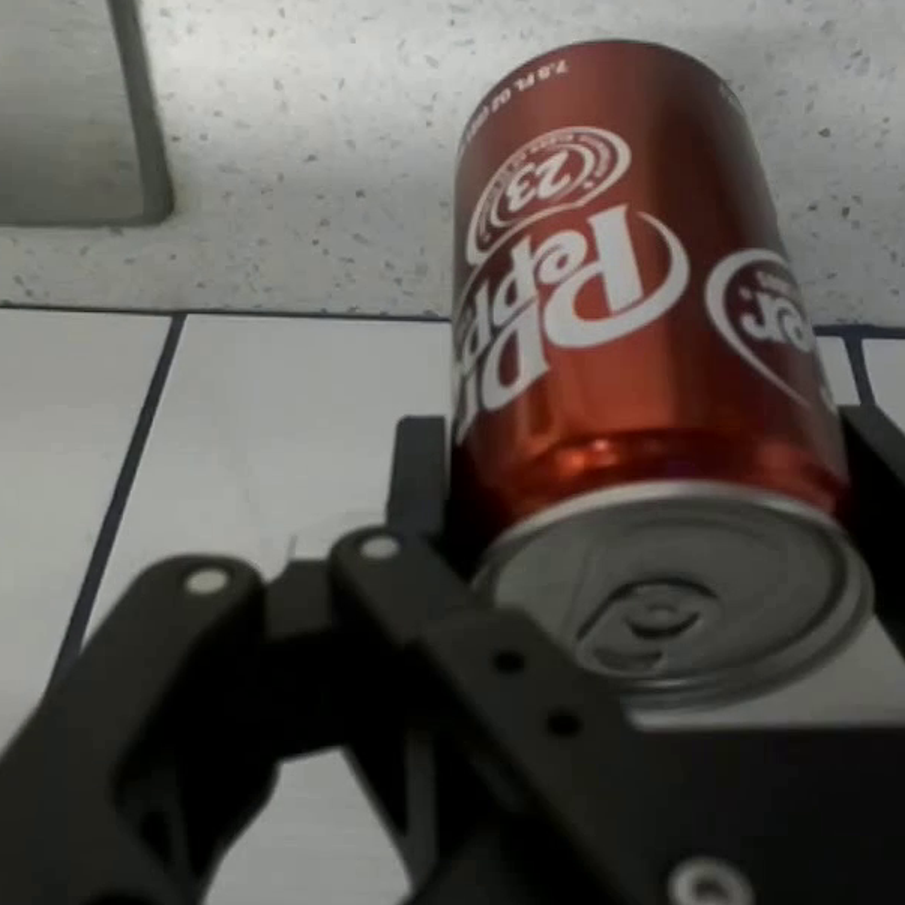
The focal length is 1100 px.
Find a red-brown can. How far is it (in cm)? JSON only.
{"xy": [650, 470], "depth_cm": 13.4}
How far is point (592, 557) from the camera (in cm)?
14.0
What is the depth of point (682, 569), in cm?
14.1
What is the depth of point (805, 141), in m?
0.278
